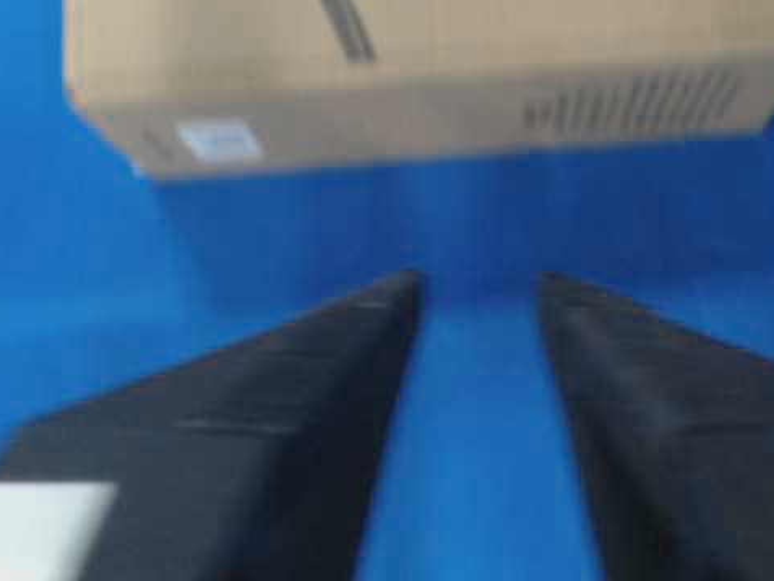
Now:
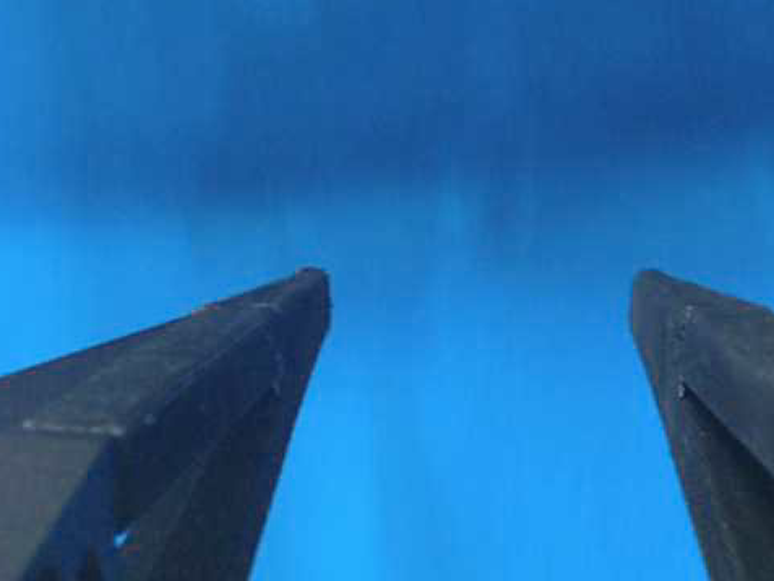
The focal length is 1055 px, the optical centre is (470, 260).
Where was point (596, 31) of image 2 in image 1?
[601, 216]
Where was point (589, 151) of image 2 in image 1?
[599, 282]
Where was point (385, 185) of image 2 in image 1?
[480, 299]
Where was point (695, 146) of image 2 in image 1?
[660, 281]
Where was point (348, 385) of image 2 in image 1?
[453, 418]
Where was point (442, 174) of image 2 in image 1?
[513, 293]
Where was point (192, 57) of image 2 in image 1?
[375, 225]
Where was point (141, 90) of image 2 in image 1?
[345, 242]
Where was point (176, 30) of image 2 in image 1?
[367, 210]
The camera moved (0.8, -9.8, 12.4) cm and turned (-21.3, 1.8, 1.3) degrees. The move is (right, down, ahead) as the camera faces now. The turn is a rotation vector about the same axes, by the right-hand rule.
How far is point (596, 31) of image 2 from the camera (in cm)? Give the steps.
In image 1: (601, 216)
Lens distortion: small
Corrected for the turn = (601, 216) rotated by (21.3, -1.8, -1.3) degrees = (572, -205)
Parallax in y = -205 - 31 = -236 px
Pixels from centre = -205 - 260 = -465 px
Depth = (focal length * move down - pixels from centre * move ahead) / parallax = (1055 * (-9.8) - (-465) * 12.4) / (-236) = (-10339 - (-5766)) / (-236) = -4573 / (-236) = 19.4 cm
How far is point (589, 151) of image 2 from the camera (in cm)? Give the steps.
In image 1: (599, 282)
Lens distortion: small
Corrected for the turn = (599, 282) rotated by (21.3, -1.8, -1.3) degrees = (568, -128)
Parallax in y = -128 - 151 = -279 px
Pixels from centre = -128 - 260 = -388 px
Depth = (focal length * move down - pixels from centre * move ahead) / parallax = (1055 * (-9.8) - (-388) * 12.4) / (-279) = (-10339 - (-4811.2)) / (-279) = -5527.8 / (-279) = 19.8 cm
